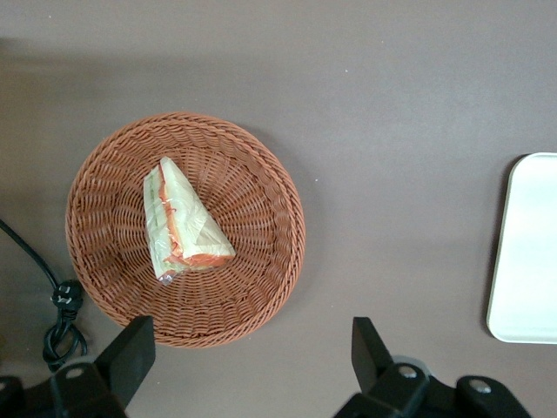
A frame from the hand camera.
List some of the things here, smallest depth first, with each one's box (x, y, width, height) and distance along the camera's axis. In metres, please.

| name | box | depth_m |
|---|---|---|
| wrapped sandwich | [144, 157, 92, 127] | 0.346 |
| brown wicker basket | [66, 112, 239, 235] | 0.434 |
| white tray | [487, 153, 70, 191] | 0.471 |

